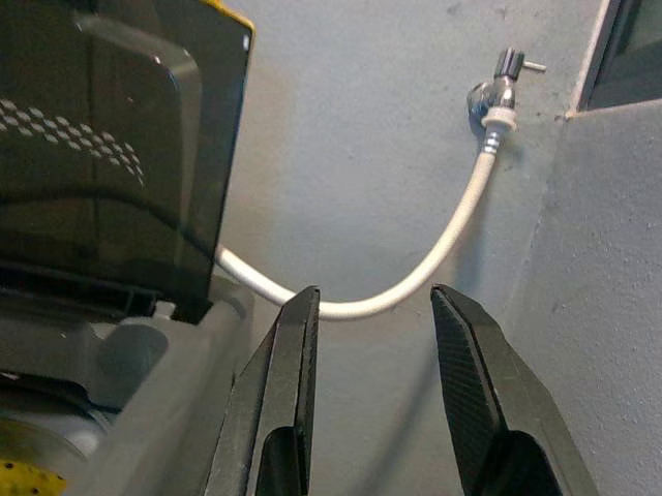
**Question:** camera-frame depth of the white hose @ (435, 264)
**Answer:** 15.4 inches.

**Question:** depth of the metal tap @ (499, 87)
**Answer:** 16.0 inches.

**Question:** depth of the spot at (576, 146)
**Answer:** 17.0 inches.

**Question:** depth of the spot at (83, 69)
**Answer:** 12.1 inches.

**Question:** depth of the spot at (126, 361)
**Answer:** 12.7 inches.

